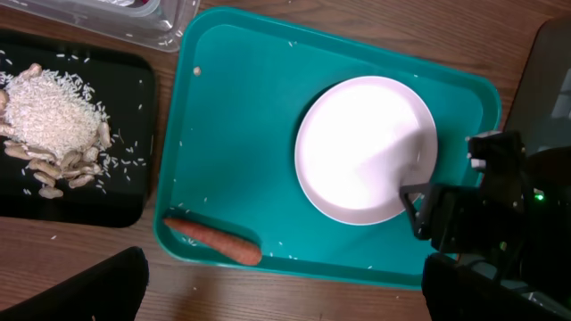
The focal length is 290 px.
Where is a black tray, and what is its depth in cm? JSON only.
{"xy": [118, 74], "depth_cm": 32.1}
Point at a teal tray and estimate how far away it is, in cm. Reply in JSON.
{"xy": [270, 61], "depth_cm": 34.2}
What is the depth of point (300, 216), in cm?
38.3
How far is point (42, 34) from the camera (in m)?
0.306
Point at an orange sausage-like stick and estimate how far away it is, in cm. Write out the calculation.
Position in the image: (243, 251)
Edges: (176, 218), (260, 260)
Size in the image = sqrt((260 - 176)**2 + (260 - 218)**2) = 94 px
Actual size ~ 11.5 cm
Distance = focal length * actual size / size in the image = 290 * 11.5 / 94 = 35.5 cm
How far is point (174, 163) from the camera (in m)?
0.346
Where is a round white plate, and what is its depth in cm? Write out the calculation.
Position in the image: (368, 143)
Edges: (316, 207), (413, 92)
Size in the image = sqrt((413 - 316)**2 + (207 - 92)**2) = 150 px
Actual size ~ 18.8 cm
Distance = focal length * actual size / size in the image = 290 * 18.8 / 150 = 36.3 cm
